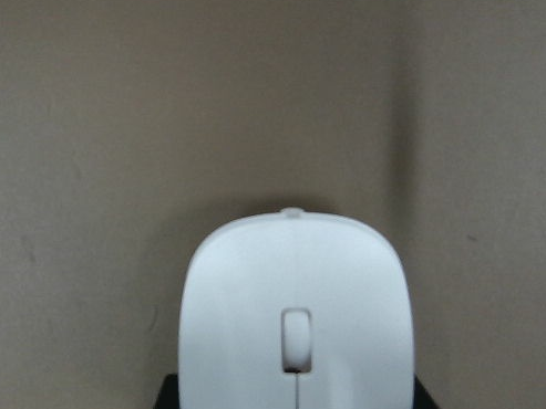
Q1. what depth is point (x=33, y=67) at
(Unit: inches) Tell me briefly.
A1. Measured from the camera, point (x=33, y=67) is 4.8 in away.

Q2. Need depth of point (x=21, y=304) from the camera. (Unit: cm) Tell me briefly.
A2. The camera is separated from point (x=21, y=304) by 14.2 cm.

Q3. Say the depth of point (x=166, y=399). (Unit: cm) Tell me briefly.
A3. The camera is separated from point (x=166, y=399) by 13.4 cm.

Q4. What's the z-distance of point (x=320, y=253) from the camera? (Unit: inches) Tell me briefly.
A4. Point (x=320, y=253) has a depth from the camera of 4.8 in.

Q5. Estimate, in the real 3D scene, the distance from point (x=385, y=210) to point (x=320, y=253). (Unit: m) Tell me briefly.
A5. The estimated distance from point (x=320, y=253) to point (x=385, y=210) is 0.025 m.

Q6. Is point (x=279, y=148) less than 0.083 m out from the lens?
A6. no

